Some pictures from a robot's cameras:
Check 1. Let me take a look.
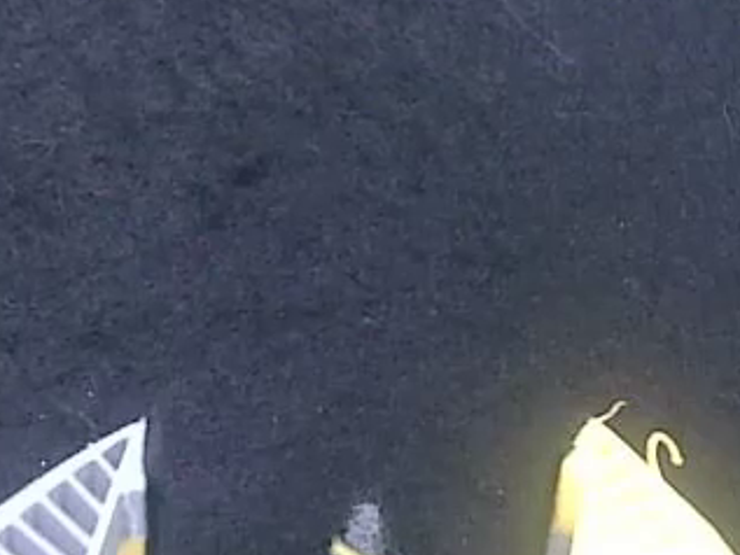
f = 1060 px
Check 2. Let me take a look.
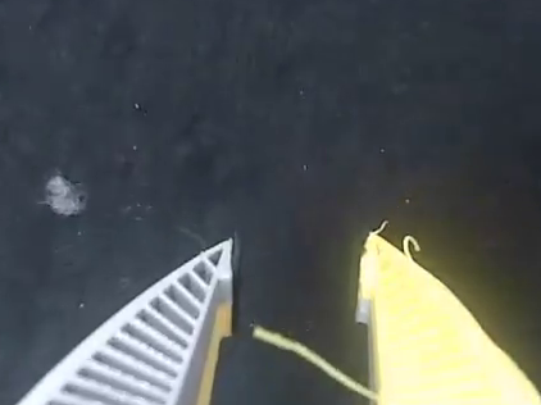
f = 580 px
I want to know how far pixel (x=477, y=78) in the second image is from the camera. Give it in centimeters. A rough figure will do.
about 19 centimeters
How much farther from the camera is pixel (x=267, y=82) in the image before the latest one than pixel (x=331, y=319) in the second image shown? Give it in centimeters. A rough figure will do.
6 centimeters
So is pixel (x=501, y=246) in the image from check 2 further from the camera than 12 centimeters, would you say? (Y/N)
Y
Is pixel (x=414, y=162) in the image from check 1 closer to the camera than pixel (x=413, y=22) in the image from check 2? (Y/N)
N
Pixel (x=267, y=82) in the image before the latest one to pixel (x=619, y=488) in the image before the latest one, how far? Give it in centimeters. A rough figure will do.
about 14 centimeters
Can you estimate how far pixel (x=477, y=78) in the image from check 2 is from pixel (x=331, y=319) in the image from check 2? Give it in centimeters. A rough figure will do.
about 10 centimeters
